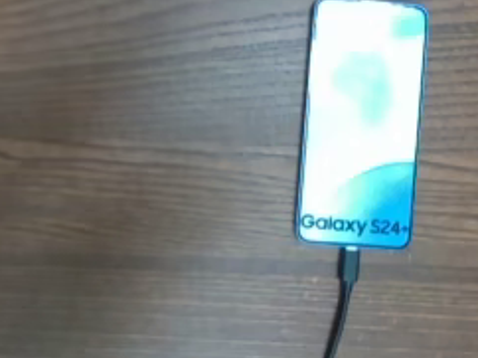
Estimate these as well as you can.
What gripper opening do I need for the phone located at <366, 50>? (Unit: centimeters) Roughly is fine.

7 centimeters

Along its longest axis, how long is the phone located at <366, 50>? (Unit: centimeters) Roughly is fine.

16 centimeters

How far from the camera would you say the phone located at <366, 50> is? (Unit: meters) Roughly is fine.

0.41 meters

